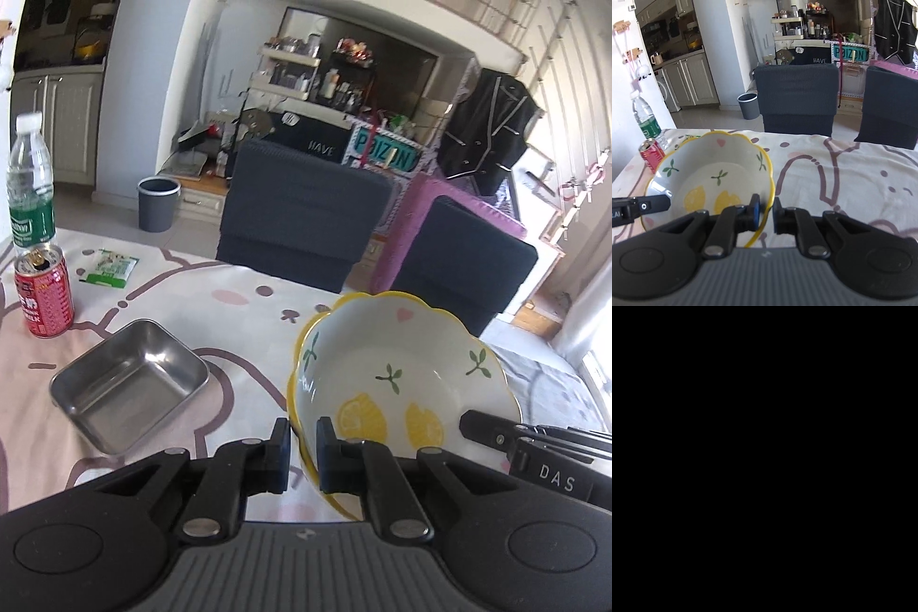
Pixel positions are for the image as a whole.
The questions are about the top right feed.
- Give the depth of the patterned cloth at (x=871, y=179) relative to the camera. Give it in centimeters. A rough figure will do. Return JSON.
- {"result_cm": 34}
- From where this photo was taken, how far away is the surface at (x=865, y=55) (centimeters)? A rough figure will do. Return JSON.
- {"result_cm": 136}
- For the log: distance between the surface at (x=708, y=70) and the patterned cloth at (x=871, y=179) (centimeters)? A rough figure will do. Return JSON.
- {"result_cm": 232}
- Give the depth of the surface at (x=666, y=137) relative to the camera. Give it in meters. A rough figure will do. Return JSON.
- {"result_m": 0.60}
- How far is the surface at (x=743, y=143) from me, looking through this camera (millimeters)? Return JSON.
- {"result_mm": 174}
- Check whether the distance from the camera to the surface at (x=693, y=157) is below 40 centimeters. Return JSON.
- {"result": true}
